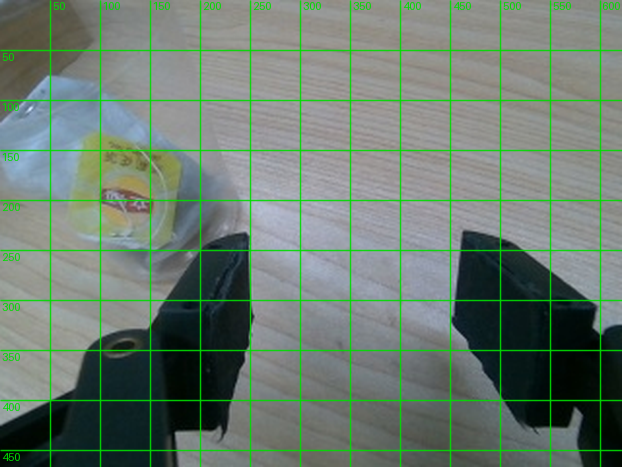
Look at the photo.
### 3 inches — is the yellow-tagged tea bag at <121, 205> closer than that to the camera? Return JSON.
{"estimate": false}

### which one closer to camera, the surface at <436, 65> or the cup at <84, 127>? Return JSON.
{"estimate": "cup at <84, 127>"}

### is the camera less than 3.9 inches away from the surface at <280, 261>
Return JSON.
{"estimate": false}

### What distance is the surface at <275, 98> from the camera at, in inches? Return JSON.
{"estimate_in": 7.2}

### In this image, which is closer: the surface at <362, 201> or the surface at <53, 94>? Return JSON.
{"estimate": "surface at <53, 94>"}

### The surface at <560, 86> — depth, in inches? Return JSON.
{"estimate_in": 6.5}

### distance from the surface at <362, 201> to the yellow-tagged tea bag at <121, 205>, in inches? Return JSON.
{"estimate_in": 3.1}

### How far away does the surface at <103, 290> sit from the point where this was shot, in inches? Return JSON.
{"estimate_in": 5.6}

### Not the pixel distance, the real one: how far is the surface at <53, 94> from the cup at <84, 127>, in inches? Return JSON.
{"estimate_in": 0.5}

